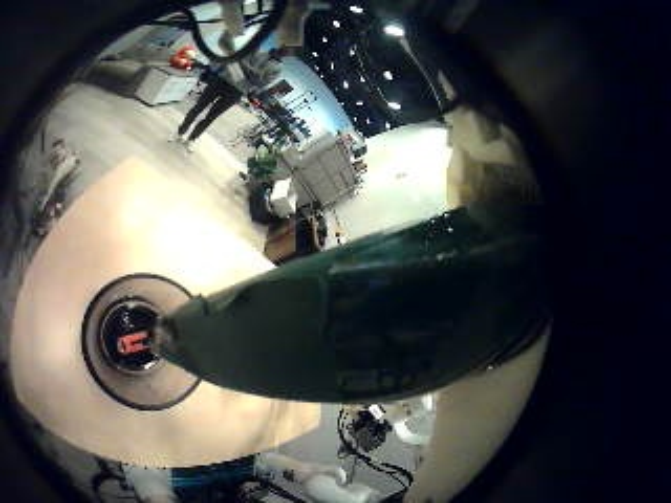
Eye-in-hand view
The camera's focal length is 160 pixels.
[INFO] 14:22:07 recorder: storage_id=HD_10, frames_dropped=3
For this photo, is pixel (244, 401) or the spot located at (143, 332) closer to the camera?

The spot located at (143, 332)

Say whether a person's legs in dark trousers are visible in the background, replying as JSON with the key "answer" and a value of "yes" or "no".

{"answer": "yes"}

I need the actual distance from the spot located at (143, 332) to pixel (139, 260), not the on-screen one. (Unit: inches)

7.4 in

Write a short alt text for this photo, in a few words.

Fisheye view of gripper in a workspace

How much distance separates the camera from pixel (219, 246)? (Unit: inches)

19.7 in

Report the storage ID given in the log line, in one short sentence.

The storage ID is HD_10.

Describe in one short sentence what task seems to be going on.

A dark green gripper seems to be reaching toward a small red item inside a round, dark-rimmed object on a pale surface.

